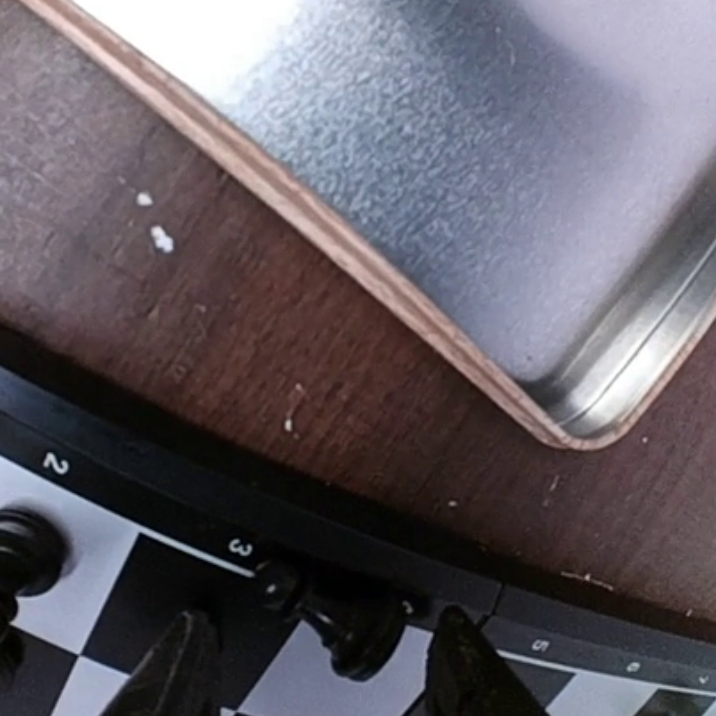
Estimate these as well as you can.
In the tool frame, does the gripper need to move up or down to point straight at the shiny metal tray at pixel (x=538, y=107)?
Up
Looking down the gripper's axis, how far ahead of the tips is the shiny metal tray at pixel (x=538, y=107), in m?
Approximately 0.040 m
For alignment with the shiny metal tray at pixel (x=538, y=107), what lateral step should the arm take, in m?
Right 0.037 m
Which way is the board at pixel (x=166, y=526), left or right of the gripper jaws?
Left
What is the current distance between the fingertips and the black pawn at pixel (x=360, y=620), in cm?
Approximately 1.0 cm
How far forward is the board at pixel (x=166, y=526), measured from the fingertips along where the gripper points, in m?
Approximately 0.005 m
